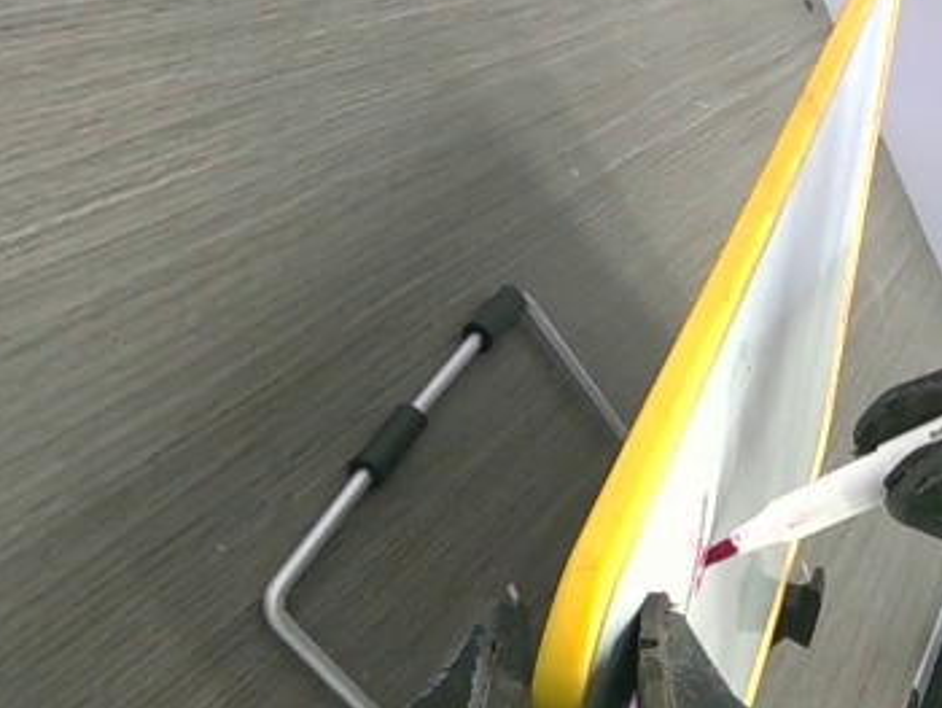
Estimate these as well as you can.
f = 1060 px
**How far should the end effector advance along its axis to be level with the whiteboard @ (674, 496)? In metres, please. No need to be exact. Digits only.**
0.01

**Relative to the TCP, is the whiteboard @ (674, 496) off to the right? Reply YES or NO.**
YES

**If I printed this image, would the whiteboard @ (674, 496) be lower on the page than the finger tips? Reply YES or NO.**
NO

